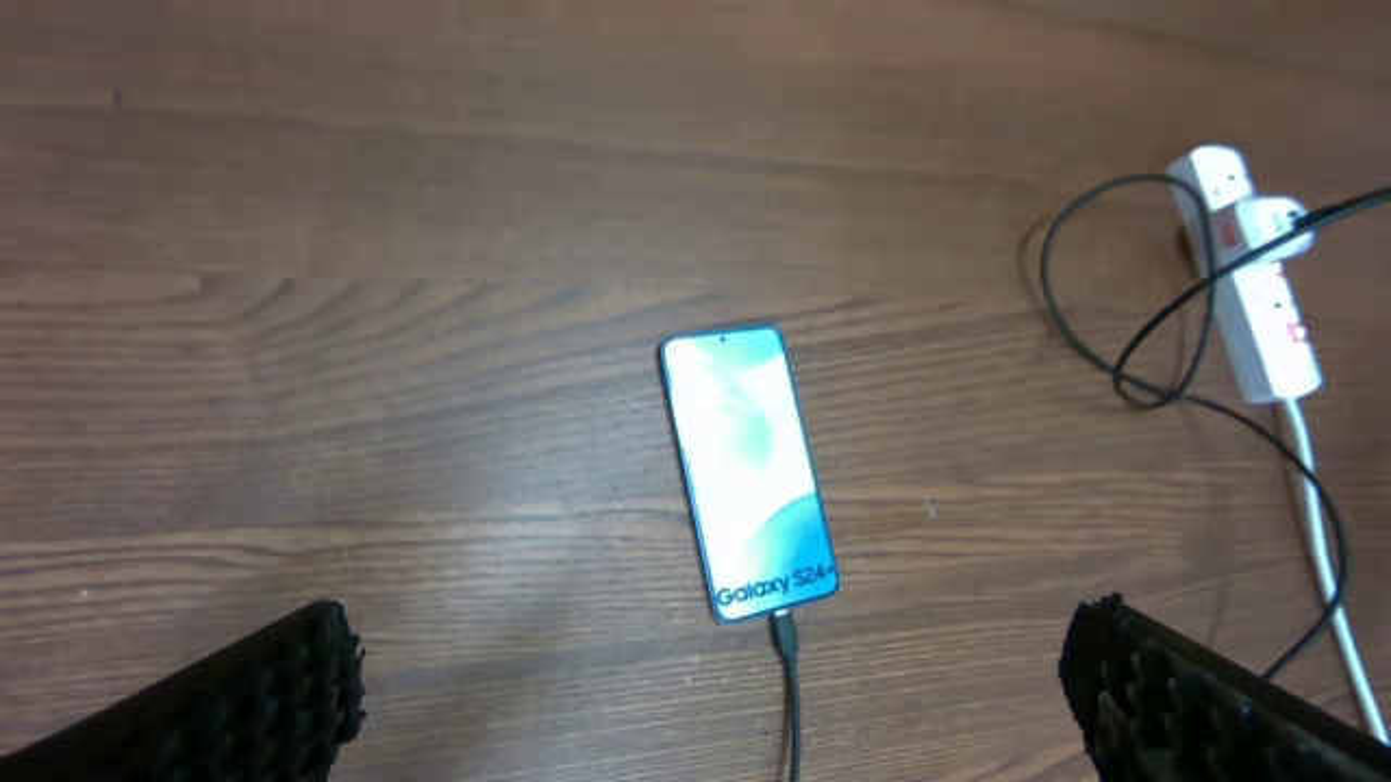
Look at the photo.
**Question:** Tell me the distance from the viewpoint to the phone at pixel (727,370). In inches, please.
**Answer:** 15.7 in

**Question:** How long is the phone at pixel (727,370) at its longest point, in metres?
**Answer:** 0.156 m

